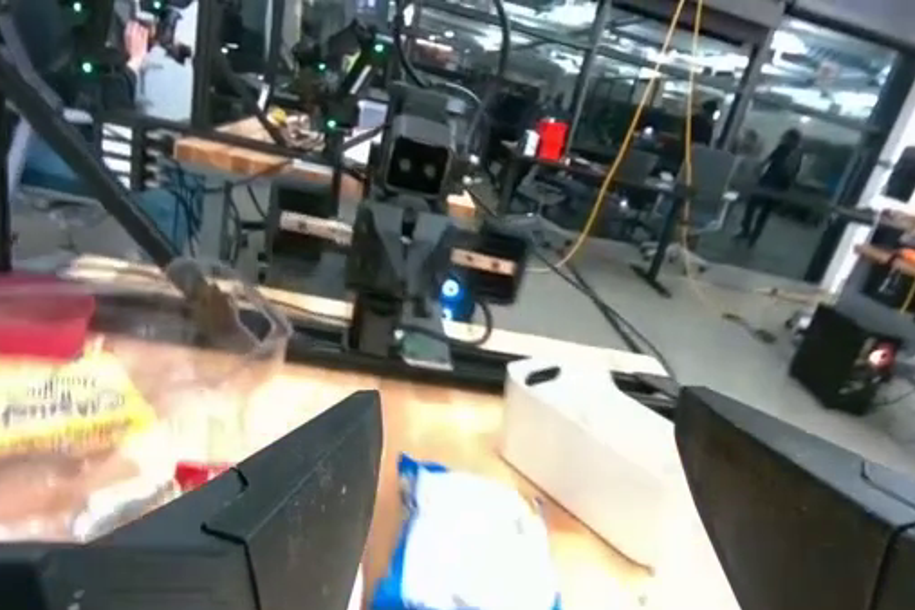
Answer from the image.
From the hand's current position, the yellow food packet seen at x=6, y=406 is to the left.
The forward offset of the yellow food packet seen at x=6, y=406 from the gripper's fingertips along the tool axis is 209 mm.
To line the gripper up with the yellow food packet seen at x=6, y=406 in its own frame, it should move 296 mm left and 114 mm down.
